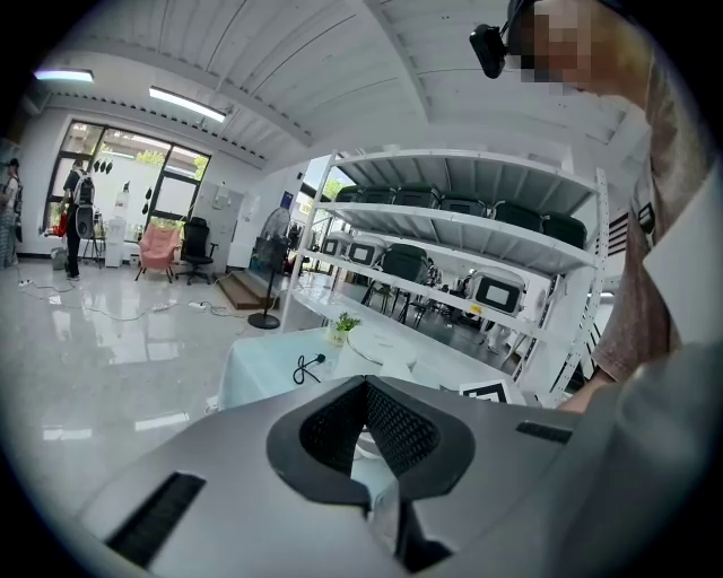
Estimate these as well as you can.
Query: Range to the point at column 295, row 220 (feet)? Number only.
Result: 15.2
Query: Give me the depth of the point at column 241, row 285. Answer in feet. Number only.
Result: 9.0
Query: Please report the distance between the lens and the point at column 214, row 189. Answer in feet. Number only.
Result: 8.0
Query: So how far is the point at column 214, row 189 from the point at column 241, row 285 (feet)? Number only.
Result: 6.7
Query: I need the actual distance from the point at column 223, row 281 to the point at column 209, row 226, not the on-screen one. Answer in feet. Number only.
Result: 4.0
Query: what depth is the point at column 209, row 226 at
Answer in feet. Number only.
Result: 8.6
